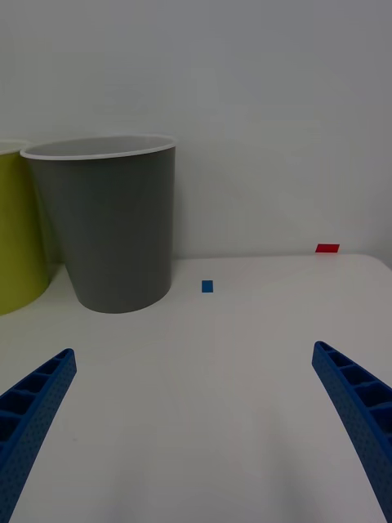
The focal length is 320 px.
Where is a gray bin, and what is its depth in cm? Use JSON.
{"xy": [112, 216], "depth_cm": 39.3}
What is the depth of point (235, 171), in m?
0.55
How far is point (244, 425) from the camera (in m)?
0.31
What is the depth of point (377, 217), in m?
0.59
